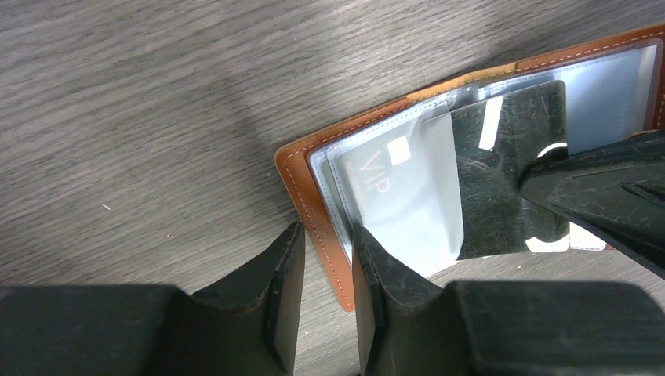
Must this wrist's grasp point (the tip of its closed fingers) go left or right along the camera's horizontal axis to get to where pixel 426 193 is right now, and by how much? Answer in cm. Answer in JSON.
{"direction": "right", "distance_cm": 4.5}

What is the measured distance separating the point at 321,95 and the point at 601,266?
0.24m

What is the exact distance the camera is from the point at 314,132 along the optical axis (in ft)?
0.43

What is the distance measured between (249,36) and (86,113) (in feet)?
0.19

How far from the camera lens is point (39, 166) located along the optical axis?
0.11 metres

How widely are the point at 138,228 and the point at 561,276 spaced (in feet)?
0.84

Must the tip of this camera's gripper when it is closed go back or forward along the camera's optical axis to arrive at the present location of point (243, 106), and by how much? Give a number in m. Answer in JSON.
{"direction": "back", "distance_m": 0.028}

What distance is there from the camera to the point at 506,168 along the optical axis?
0.473ft

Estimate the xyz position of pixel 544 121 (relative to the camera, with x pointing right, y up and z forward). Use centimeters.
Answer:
(8.4, 2.7, 13.3)

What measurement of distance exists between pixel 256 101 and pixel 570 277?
0.791ft

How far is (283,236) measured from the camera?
0.12 m

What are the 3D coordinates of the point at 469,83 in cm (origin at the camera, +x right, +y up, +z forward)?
(5.4, 4.2, 13.4)

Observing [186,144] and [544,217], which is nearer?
[186,144]

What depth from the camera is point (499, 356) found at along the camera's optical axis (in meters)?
0.03

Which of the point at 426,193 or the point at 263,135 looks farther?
the point at 426,193

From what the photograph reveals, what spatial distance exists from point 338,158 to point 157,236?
80 millimetres

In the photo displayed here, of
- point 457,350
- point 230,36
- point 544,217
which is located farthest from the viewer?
point 544,217

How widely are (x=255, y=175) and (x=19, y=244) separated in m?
0.09

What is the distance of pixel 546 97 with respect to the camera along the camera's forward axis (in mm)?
128

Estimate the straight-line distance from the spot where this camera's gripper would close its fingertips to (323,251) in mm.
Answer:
12

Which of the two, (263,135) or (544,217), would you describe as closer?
(263,135)

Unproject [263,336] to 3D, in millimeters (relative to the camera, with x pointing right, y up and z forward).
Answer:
(-13, -28, 63)

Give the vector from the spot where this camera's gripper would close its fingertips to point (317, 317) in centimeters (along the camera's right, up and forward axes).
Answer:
(-0.5, -5.3, 3.7)

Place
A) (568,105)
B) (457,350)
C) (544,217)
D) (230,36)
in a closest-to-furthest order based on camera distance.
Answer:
(457,350) < (230,36) < (568,105) < (544,217)

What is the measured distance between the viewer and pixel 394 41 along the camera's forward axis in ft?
0.40

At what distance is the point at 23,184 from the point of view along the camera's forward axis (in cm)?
11.5

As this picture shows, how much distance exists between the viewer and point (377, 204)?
0.15 metres
